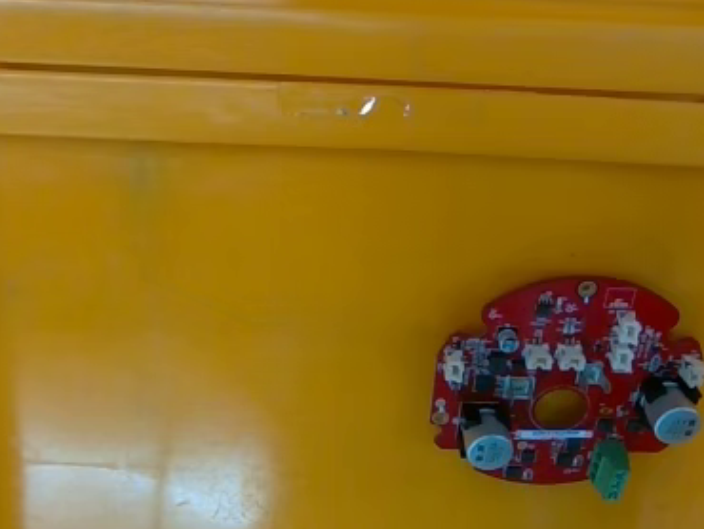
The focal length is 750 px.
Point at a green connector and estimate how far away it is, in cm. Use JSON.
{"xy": [609, 467], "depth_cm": 26.6}
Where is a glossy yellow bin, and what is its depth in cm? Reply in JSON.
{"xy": [200, 92], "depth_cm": 17.2}
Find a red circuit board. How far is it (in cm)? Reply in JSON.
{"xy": [495, 362], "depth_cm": 25.4}
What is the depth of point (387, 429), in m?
0.28
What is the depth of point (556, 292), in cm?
24.3
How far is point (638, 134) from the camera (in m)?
0.17
